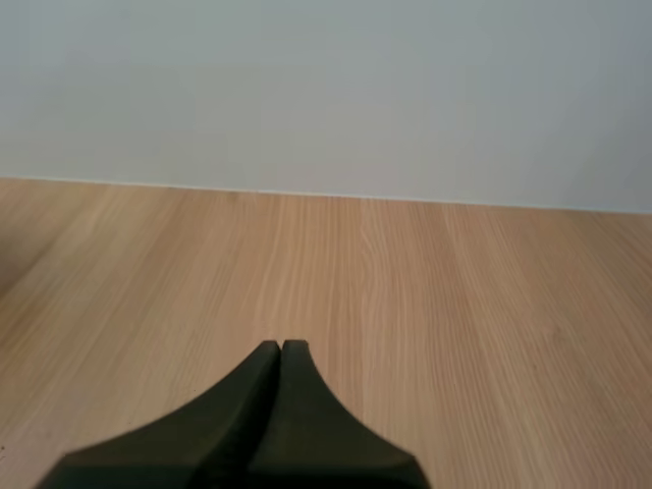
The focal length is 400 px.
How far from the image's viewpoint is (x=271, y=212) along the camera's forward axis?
388mm

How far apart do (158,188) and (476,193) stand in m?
0.329

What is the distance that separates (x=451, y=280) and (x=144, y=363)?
236 mm

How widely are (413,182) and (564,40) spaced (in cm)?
16.7

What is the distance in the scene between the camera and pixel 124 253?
336 millimetres

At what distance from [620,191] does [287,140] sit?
13.27 inches

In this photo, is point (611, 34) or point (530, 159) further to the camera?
point (530, 159)

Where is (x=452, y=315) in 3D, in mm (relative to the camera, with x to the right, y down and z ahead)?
(93, 50, 295)

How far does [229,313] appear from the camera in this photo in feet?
0.950

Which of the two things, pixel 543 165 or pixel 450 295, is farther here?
pixel 543 165

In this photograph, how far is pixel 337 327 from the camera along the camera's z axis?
28.3 centimetres

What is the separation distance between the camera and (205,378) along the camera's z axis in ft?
0.814

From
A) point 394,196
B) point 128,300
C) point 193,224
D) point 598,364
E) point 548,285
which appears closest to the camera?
point 598,364

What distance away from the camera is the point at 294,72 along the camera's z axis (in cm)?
33.2

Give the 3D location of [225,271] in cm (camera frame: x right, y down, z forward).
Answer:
(-8.4, 1.9, 32.3)

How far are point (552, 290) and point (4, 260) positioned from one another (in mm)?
451

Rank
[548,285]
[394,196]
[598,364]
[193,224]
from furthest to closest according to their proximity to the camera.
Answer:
1. [394,196]
2. [193,224]
3. [548,285]
4. [598,364]

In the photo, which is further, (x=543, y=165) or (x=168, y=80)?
(x=543, y=165)

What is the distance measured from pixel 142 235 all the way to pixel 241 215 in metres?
0.091

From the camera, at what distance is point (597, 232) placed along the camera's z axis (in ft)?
1.250

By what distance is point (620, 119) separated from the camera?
13.65 inches

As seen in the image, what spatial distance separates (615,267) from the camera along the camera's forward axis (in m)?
0.343

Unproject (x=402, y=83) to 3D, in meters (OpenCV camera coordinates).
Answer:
(0.063, -0.141, 0.334)
